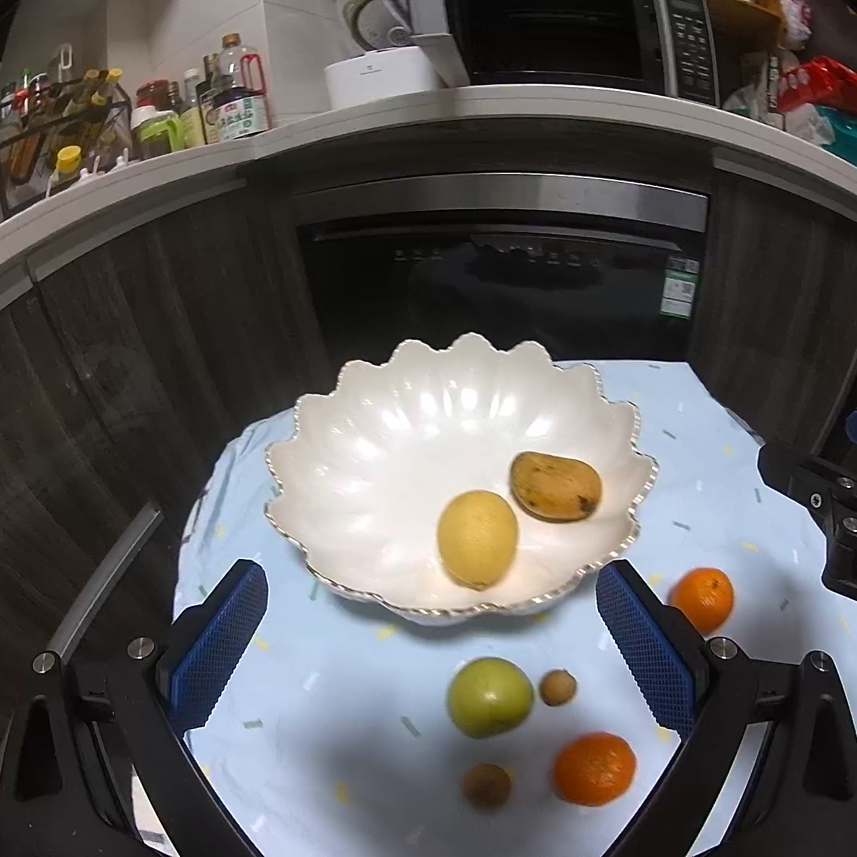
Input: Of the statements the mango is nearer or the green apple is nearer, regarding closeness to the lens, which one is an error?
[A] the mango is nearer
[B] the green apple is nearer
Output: A
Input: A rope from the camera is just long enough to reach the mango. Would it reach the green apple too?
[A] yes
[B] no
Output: A
